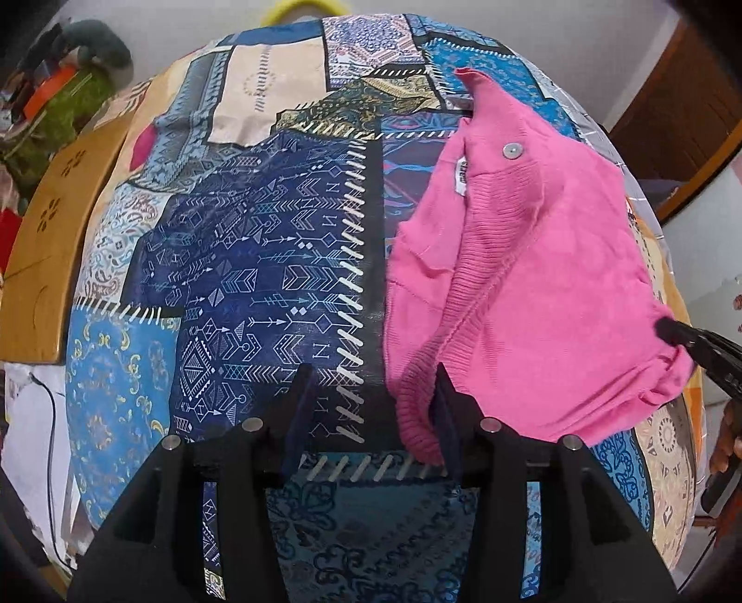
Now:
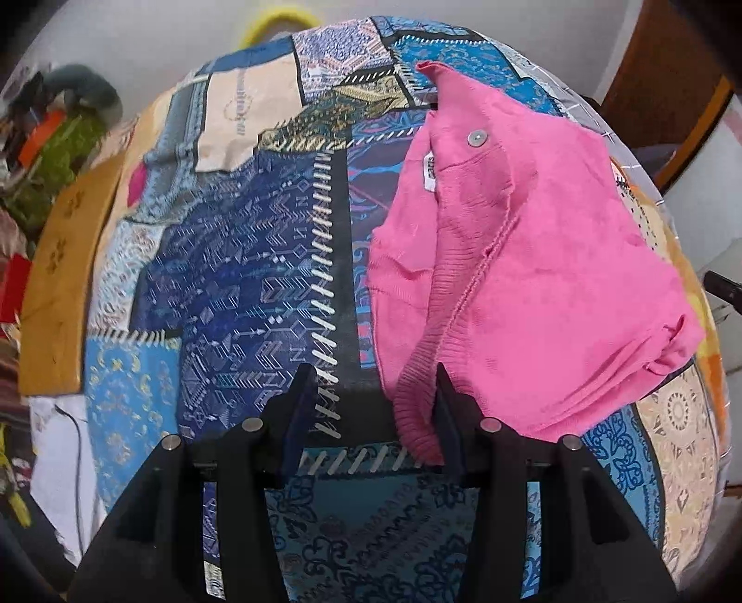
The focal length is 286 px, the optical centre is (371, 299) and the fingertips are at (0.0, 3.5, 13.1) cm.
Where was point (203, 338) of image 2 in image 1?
[210, 322]
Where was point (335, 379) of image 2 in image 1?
[360, 380]
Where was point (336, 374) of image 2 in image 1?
[362, 375]
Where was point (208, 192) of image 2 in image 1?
[221, 164]
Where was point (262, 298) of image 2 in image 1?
[284, 286]
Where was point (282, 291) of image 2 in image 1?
[306, 279]
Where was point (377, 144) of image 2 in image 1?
[412, 141]
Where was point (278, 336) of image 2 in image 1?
[301, 328]
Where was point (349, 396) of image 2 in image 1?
[374, 399]
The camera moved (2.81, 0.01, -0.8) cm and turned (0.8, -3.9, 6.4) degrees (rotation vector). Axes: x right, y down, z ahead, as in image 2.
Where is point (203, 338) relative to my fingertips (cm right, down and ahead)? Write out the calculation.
Match in image 1: (210, 322)
Lens distortion: too large to triangulate
Depth by eye ≈ 16.3 cm
Right of the camera ≈ -11.1 cm
Down from the camera ≈ 2.6 cm
From the fingertips = (right, down, depth) - fingertips = (-11.1, 2.6, 16.3) - (0.0, 3.5, 13.1) = (-11.1, -0.9, 3.2) cm
Between the fingers? no
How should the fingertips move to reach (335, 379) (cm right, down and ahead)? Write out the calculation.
Match in image 1: (360, 380)
Lens distortion: small
With the camera's turn undone = (360, 380) rotated by (-0.8, 3.9, -6.4) degrees = (389, 384)
Disparity in x = 389 - 335 = 54 px
Pixels from centre = 389 - 371 = 18 px
Depth = (focal length * move right - pixels from centre * move ahead) / disparity = (286 * 2.81 - 18 * (-0.8)) / 54 = (803.66 - (-14.4)) / 54 = 818.06 / 54 = 15.1 cm
Right of the camera ≈ -2.0 cm
Down from the camera ≈ 4.4 cm
From the fingertips = (right, down, depth) - fingertips = (-2.0, 4.4, 15.1) - (0.0, 3.5, 13.1) = (-2.0, 0.9, 2.0) cm
Between the fingers? no
